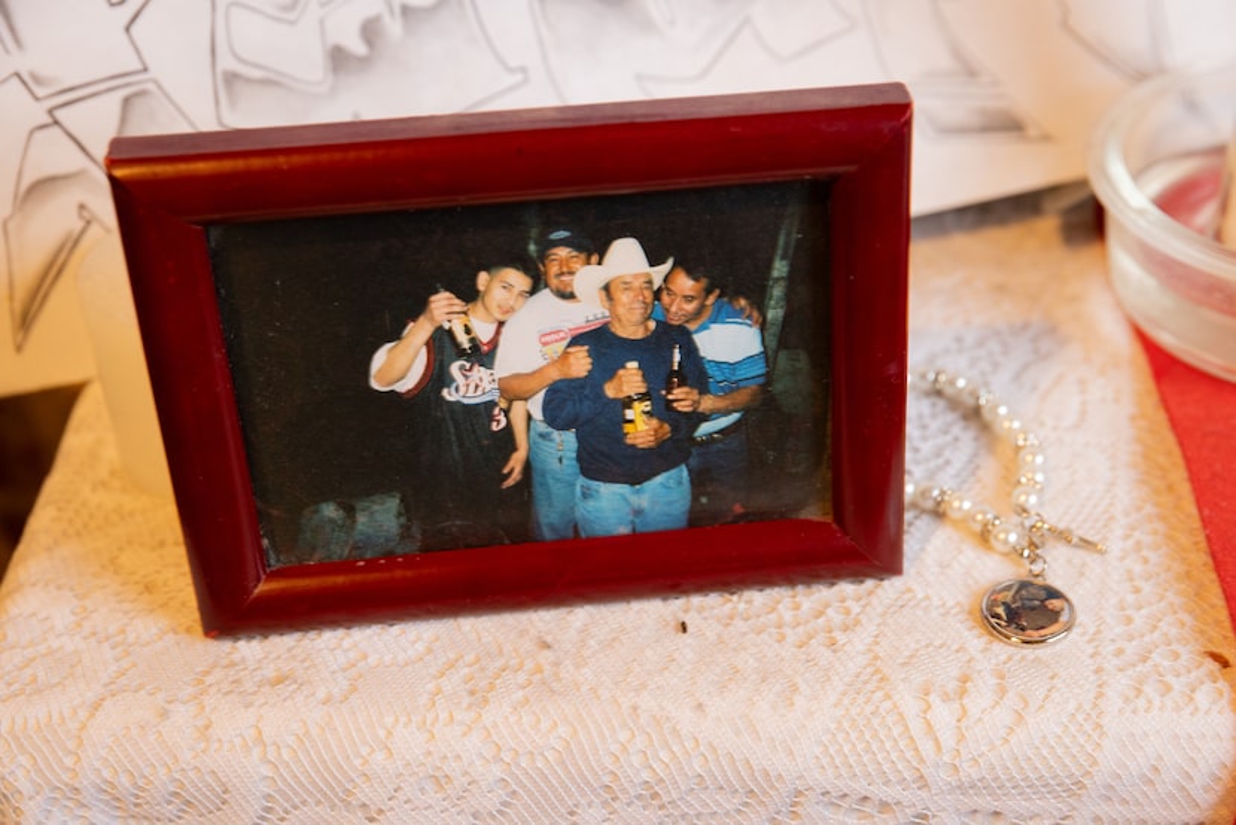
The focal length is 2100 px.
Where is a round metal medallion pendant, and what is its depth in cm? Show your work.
Pixel: (1026, 612)
Edges: (980, 608), (1074, 617)
Size in pixels = √((1074 - 980)² + (617 - 608)²) = 94 px
Real size ≈ 2.4 cm
Distance = focal length · real size / size in pixels = 2100 · 2.4 / 94 = 53.6 cm
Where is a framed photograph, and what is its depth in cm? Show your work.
Pixel: (524, 389)
Edges: (155, 377), (906, 323)
Size in pixels = √((906 - 155)² + (377 - 323)²) = 753 px
Real size ≈ 18.4 cm
Distance = focal length · real size / size in pixels = 2100 · 18.4 / 753 = 51.3 cm
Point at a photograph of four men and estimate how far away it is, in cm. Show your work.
Pixel: (530, 370)
Edges: (236, 392), (830, 347)
Size in pixels = √((830 - 236)² + (392 - 347)²) = 596 px
Real size ≈ 14.7 cm
Distance = focal length · real size / size in pixels = 2100 · 14.7 / 596 = 51.8 cm
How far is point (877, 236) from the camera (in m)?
0.50
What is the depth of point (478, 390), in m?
0.52
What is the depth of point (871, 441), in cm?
52.4
